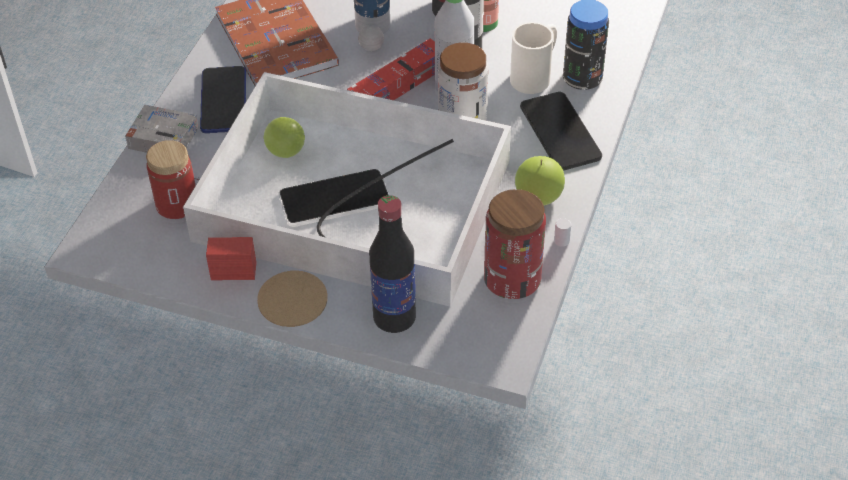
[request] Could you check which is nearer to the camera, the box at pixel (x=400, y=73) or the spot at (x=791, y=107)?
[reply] box at pixel (x=400, y=73)
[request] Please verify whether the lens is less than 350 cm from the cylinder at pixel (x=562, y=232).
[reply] yes
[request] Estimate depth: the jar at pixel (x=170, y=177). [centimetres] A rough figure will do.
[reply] 200
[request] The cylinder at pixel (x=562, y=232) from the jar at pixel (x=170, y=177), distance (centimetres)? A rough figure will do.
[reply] 57
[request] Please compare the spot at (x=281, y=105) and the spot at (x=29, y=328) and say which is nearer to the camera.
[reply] spot at (x=281, y=105)
